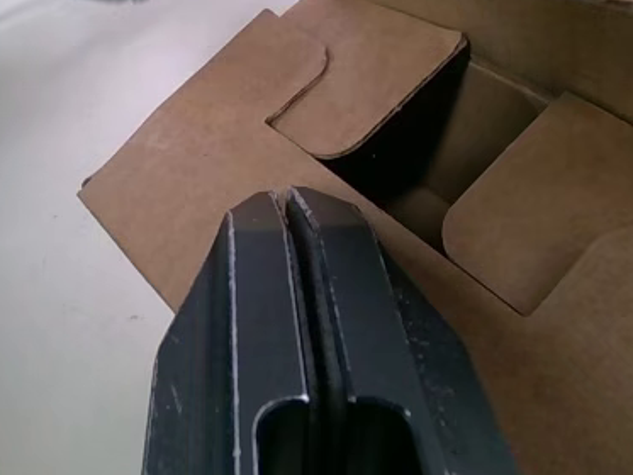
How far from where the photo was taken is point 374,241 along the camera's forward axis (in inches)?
3.45

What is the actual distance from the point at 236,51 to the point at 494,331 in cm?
7.6

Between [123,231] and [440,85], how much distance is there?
65 millimetres

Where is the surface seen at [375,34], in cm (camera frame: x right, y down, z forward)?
(1.1, -3.9, 12.9)

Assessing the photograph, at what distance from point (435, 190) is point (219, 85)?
4.8 centimetres

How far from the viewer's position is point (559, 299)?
9.6 cm

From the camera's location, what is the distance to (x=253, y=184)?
0.388 ft

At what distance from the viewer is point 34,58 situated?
0.252 meters

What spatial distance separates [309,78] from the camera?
0.414 ft

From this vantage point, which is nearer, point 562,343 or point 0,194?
point 562,343

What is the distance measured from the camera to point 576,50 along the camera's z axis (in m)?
0.104

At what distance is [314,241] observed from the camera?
0.278 ft

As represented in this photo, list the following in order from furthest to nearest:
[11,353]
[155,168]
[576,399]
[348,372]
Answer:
[11,353], [155,168], [576,399], [348,372]

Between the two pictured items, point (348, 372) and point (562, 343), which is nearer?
point (348, 372)

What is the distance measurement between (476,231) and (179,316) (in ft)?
0.177

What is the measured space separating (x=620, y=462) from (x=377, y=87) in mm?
71

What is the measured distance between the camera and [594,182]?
0.105 metres

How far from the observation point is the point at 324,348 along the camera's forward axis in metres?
0.067

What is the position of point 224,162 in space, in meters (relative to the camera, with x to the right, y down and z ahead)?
(-0.017, -0.014, 0.122)

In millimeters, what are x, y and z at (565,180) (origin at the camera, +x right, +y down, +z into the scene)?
(38, -9, 107)

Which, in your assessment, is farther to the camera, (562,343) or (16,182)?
(16,182)

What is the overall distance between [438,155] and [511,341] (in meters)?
0.051

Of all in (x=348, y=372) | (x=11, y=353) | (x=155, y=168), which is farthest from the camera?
(x=11, y=353)
